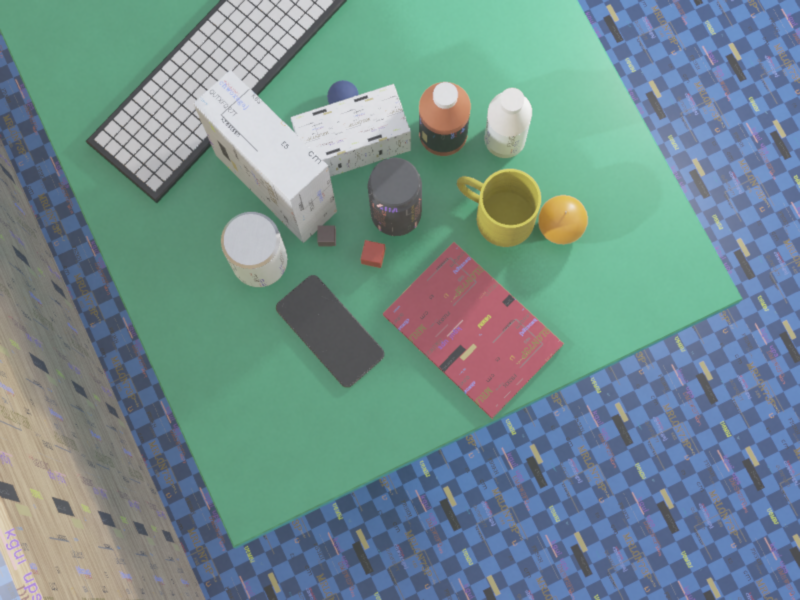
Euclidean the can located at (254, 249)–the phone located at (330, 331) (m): 0.16
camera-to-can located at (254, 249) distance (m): 1.74
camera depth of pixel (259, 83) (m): 1.89
